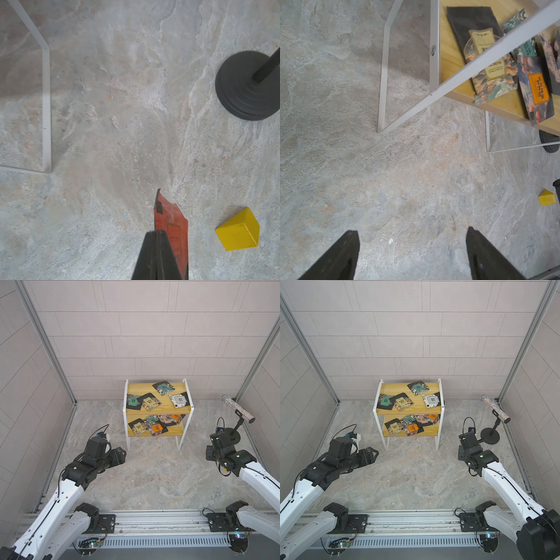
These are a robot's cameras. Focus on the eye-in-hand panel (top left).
Range to the yellow block near (238, 229)? 8 in
Compute the real length of the yellow block near (238, 229). 2 in
